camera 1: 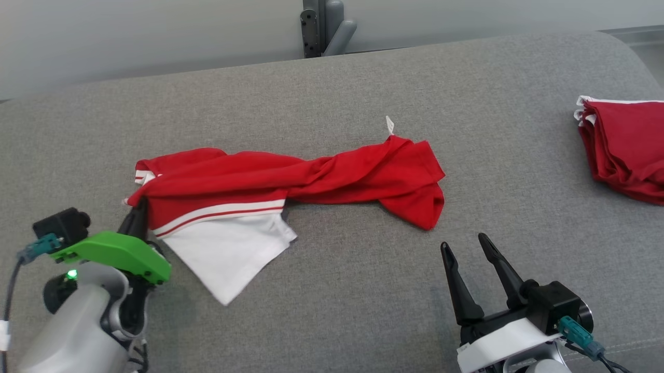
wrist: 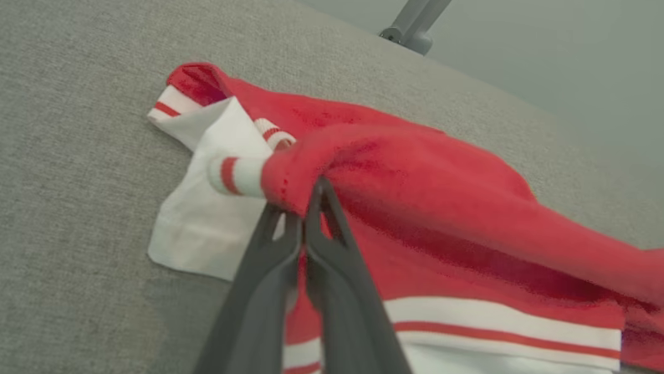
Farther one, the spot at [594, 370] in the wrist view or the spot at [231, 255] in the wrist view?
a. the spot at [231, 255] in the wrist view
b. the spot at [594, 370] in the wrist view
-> b.
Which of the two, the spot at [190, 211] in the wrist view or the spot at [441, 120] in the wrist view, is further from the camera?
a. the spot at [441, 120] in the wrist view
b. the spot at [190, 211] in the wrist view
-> a.
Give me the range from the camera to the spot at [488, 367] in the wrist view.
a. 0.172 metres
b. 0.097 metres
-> a.
